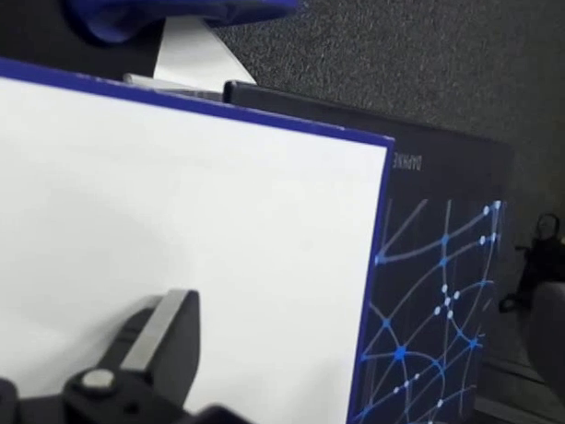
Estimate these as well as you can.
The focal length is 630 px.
Input: between the surface at (453, 297) and the surface at (8, 389) which is further from camera
Output: surface at (453, 297)
Input: Given 20 centimetres, is the dark book near (426, 327) nearer the camera than that? Write 1 for yes and 0 for no.
Output: 0
Input: Give the depth of the surface at (463, 354) relative to the camera. (in cm) Roughly is fine. Number only.
Output: 31
Input: Compare the depth of the surface at (453, 151) and the surface at (540, 220); which is closer to the camera?
Output: surface at (453, 151)
Input: Distance of the surface at (555, 61) from the lens? (in cm) Roughly is fine. Number only.
Output: 282
Input: What's the straight distance from the surface at (300, 18) over to the dark book near (426, 327)? (in cm) Roughly is fine. Number only.
Output: 126
Input: Range to the surface at (300, 18)? (in cm) Roughly is fine. Number only.
Output: 144
